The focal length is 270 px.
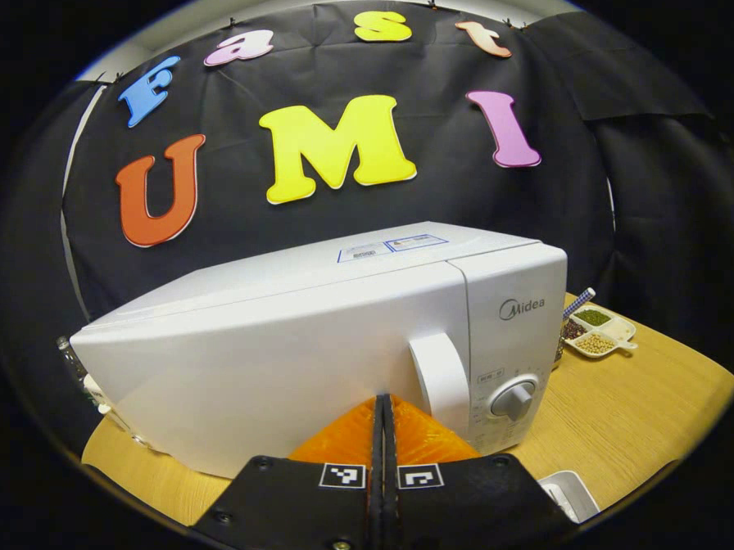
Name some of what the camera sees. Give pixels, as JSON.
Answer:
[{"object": "wooden worktop", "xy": [627, 417]}]

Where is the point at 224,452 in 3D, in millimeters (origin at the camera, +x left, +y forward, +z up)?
(118, 137, -156)

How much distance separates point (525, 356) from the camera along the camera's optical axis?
130 mm

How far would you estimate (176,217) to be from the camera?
48.7 centimetres

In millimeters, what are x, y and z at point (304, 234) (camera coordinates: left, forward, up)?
(138, 554, 100)

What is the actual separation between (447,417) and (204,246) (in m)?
0.599

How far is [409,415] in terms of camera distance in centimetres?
10.7

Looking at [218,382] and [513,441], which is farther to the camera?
[513,441]

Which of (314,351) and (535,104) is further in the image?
(535,104)

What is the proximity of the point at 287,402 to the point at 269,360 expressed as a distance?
3.3 centimetres

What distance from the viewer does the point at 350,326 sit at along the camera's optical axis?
11.4 cm

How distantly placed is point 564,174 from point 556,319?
0.688m

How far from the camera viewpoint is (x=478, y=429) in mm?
149

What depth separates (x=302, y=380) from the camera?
121 mm

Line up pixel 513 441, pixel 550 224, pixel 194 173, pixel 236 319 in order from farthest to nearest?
pixel 550 224, pixel 194 173, pixel 513 441, pixel 236 319

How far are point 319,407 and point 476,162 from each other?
653 millimetres

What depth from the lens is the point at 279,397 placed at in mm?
123

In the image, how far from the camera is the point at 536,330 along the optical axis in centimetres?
12.5
